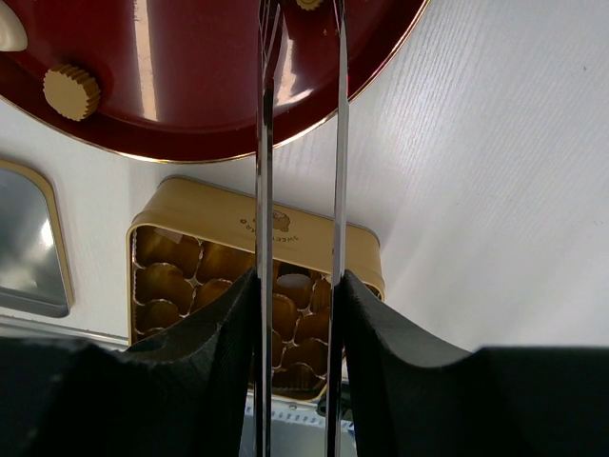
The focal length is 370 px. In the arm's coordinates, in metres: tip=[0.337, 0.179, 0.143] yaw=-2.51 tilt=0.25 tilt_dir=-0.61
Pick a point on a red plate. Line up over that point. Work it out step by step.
Red plate: at (172, 64)
Where the gripper would land: (317, 142)
Error right in the image ≈ -0.088 m
Error up in the image ≈ 0.049 m
Image right, in the arm's axes = (cos(yaw), sin(yaw)) = (cos(-2.51), sin(-2.51)) = (-0.807, -0.590)
Image up, in the arm's axes = (-sin(yaw), cos(yaw)) = (0.590, -0.807)
Move = error right · image right + error up · image up = -0.088 · (-0.807, -0.590) + 0.049 · (0.590, -0.807) = (0.100, 0.012) m
Goal = tip + move = (0.337, 0.179) + (0.100, 0.012) = (0.437, 0.191) m
Distance to move = √(0.100² + 0.012²) = 0.101 m
Lined up before the move (within 0.02 m)? 0.101 ≥ 0.02, so no
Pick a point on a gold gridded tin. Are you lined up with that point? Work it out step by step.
Gold gridded tin: at (193, 233)
Where the gripper would land: (317, 142)
Error right in the image ≈ -0.075 m
Error up in the image ≈ -0.041 m
Image right, in the arm's axes = (cos(yaw), sin(yaw)) = (cos(-2.51), sin(-2.51)) = (-0.807, -0.590)
Image up, in the arm's axes = (-sin(yaw), cos(yaw)) = (0.590, -0.807)
Move = error right · image right + error up · image up = -0.075 · (-0.807, -0.590) + (-0.041) · (0.590, -0.807) = (0.036, 0.077) m
Goal = tip + move = (0.337, 0.179) + (0.036, 0.077) = (0.373, 0.256) m
Distance to move = √(0.036² + 0.077²) = 0.085 m
Lined up (within 0.02 m)? 0.085 ≥ 0.02, so no
